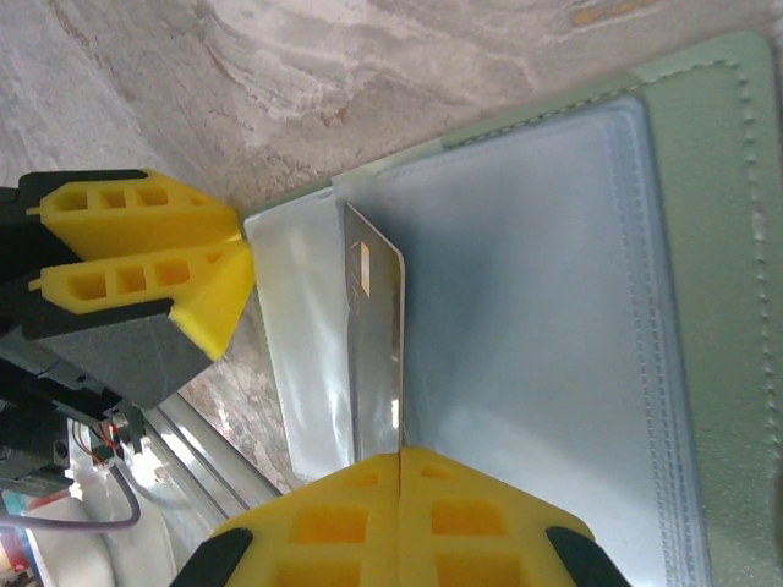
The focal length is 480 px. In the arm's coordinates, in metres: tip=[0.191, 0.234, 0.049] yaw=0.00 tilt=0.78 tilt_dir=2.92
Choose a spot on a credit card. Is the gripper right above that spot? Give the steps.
Credit card: pixel (373, 336)
Spot straight below the gripper: (499, 405)
Error right in the image ≈ -0.033 m
Error up in the image ≈ 0.013 m
Image right, in the arm's axes = (cos(yaw), sin(yaw)) = (cos(0.00), sin(0.00)) = (1.000, 0.000)
Image up, in the arm's axes = (-sin(yaw), cos(yaw)) = (0.000, 1.000)
Move = error right × image right + error up × image up = -0.033 × (1.000, 0.000) + 0.013 × (0.000, 1.000) = (-0.033, 0.013) m
New position = tip + move = (0.191, 0.234) + (-0.033, 0.013) = (0.158, 0.247) m
Distance to move = √((-0.033)² + 0.013²) = 0.035 m
Lined up (within 0.02 m)? 0.035 ≥ 0.02, so no
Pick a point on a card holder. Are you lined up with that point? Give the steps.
Card holder: pixel (710, 159)
Spot straight below the gripper: (499, 405)
Error right in the image ≈ 0.037 m
Error up in the image ≈ 0.059 m
Image right, in the arm's axes = (cos(yaw), sin(yaw)) = (cos(0.00), sin(0.00)) = (1.000, 0.000)
Image up, in the arm's axes = (-sin(yaw), cos(yaw)) = (0.000, 1.000)
Move = error right × image right + error up × image up = 0.037 × (1.000, 0.000) + 0.059 × (0.000, 1.000) = (0.037, 0.059) m
New position = tip + move = (0.191, 0.234) + (0.037, 0.059) = (0.228, 0.293) m
Distance to move = √(0.037² + 0.059²) = 0.070 m
Lined up (within 0.02 m)? 0.070 ≥ 0.02, so no
